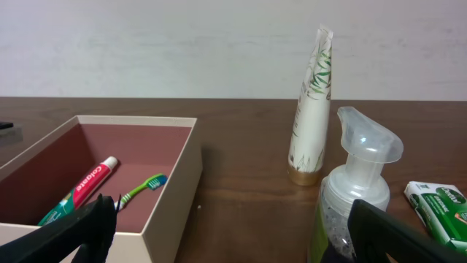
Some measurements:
| fingers closest to the bottle @ x=354, y=182 or the toothpaste tube @ x=82, y=192 | the bottle |
